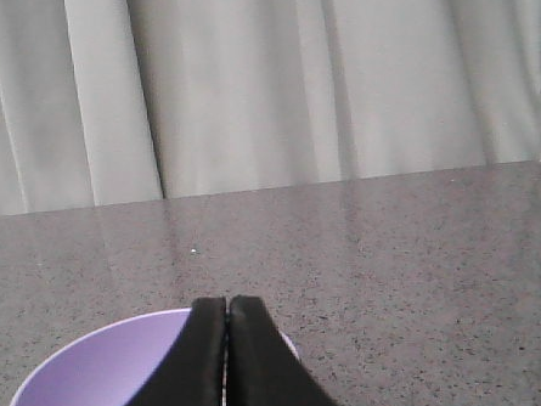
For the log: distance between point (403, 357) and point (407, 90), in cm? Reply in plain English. That's roughly 45.4cm.
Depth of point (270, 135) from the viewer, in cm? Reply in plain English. 77.5cm, roughly.
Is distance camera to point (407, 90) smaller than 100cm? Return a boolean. true
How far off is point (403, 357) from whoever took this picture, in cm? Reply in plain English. I'd estimate 38.1cm.
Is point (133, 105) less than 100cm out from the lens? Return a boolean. true
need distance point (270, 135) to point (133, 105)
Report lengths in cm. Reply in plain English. Somewhere around 17.9cm.
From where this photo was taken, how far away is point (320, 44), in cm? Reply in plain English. I'd say 75.0cm.
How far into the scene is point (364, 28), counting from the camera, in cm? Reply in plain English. Depth: 74.2cm.
